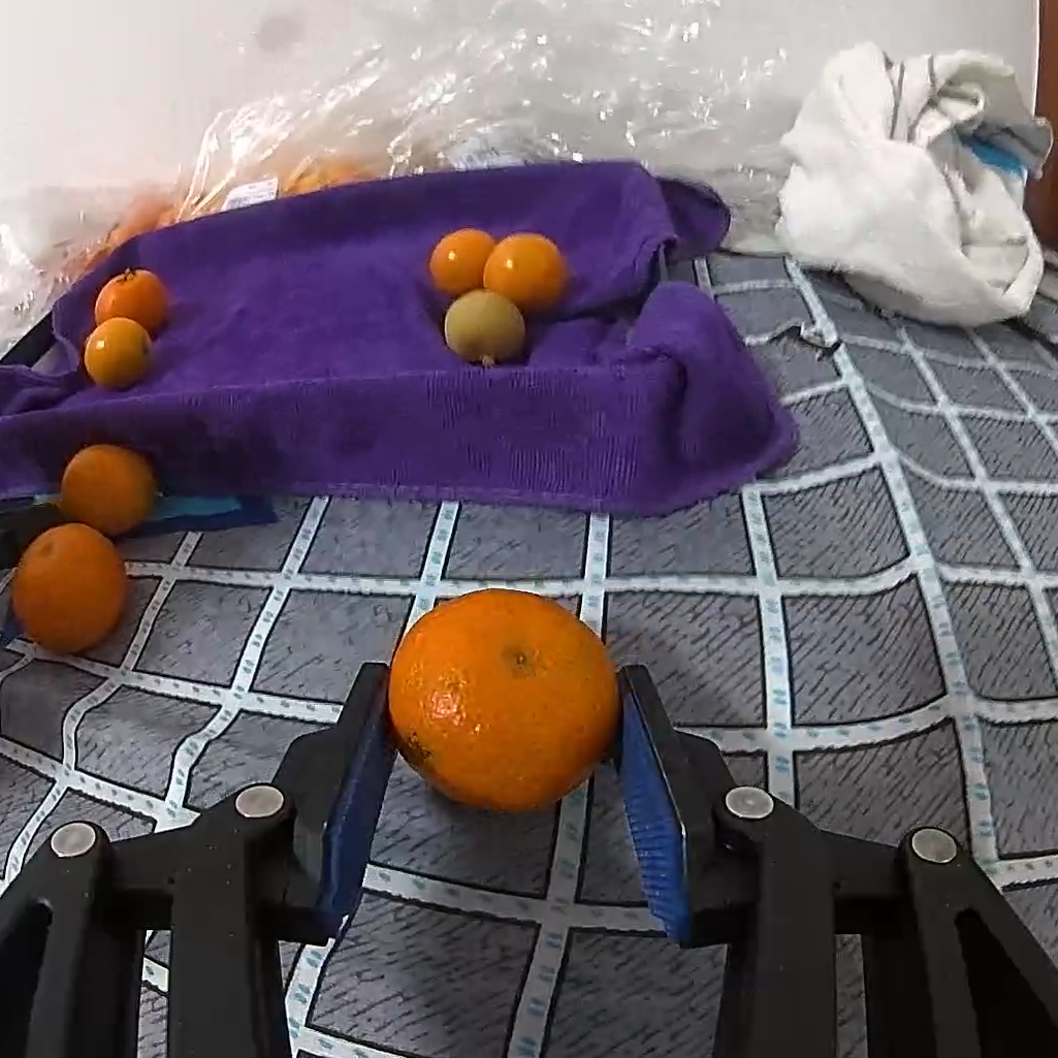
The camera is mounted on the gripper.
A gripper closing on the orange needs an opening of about 4.1 centimeters.
